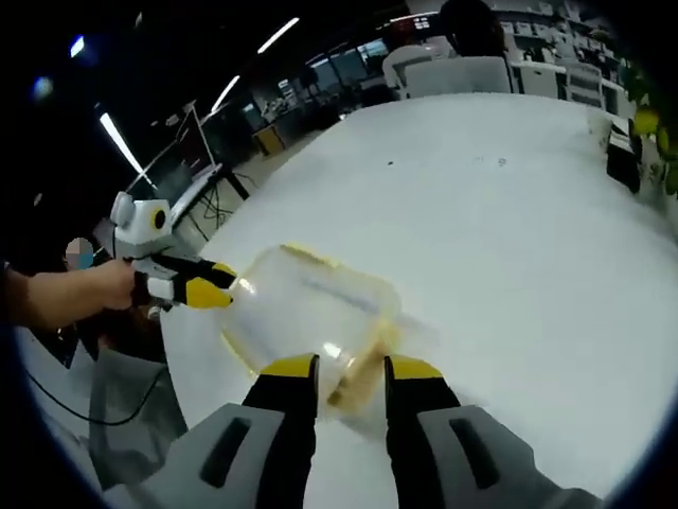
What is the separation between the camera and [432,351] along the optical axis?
167mm

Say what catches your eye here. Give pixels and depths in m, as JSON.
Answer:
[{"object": "white round desk", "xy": [509, 244], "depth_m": 0.192}]

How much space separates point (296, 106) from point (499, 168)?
17.673 feet

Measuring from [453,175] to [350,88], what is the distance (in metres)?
5.02

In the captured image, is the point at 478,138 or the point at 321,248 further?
the point at 478,138

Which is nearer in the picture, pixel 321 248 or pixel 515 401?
pixel 515 401

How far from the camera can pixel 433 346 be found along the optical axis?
16.9cm

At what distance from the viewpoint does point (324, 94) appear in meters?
4.00

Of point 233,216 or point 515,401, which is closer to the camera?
point 515,401

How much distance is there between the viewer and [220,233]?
0.59m

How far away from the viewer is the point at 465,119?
425 mm

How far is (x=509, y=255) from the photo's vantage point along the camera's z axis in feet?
0.61

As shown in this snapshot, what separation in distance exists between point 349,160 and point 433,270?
384 millimetres

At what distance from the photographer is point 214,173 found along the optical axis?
1.949ft

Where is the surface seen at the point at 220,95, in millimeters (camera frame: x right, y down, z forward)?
(-3060, -3875, 3637)

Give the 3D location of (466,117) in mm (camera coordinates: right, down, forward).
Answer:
(303, -362, 433)

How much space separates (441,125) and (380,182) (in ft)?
0.88

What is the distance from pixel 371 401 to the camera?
0.16 meters
